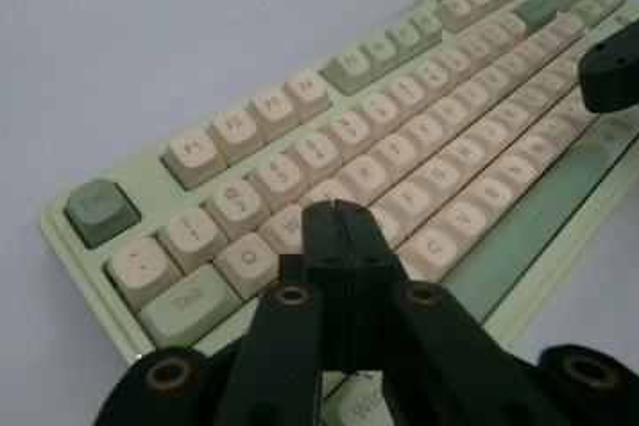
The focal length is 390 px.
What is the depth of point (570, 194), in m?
0.157
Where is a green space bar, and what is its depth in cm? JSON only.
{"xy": [528, 219], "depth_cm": 14.7}
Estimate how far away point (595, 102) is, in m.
0.152
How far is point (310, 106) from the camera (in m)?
0.165
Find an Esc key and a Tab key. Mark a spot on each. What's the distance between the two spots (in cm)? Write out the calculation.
Esc key: at (99, 210), depth ~ 12.6 cm
Tab key: at (185, 301), depth ~ 11.8 cm
Offset in the image plane ~ 4.1 cm
Depth offset = 12.6 - 11.8 = 0.8 cm
Distance = sqrt(offset in the image plane**2 + depth offset**2) = sqrt(4.1**2 + 0.8**2) = 4.2 cm
